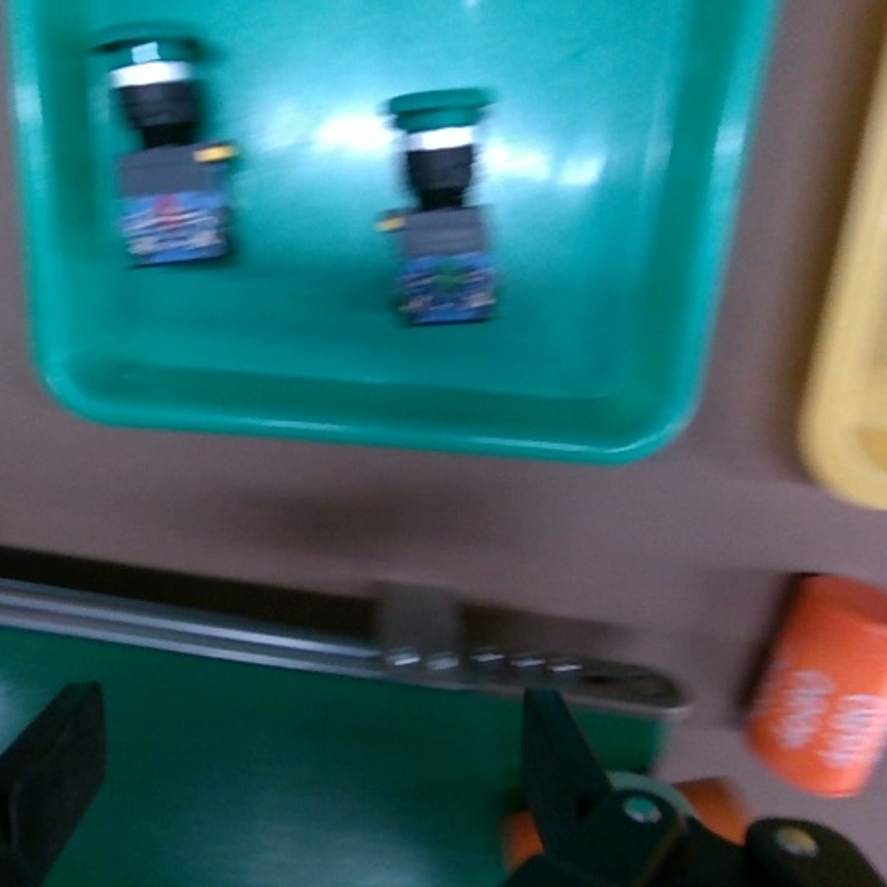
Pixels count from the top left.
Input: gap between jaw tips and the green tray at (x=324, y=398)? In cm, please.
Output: 14.9 centimeters
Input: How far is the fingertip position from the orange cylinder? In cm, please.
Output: 23.7 centimeters
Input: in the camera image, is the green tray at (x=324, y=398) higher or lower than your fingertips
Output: higher
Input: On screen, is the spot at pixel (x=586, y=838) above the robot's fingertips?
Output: no
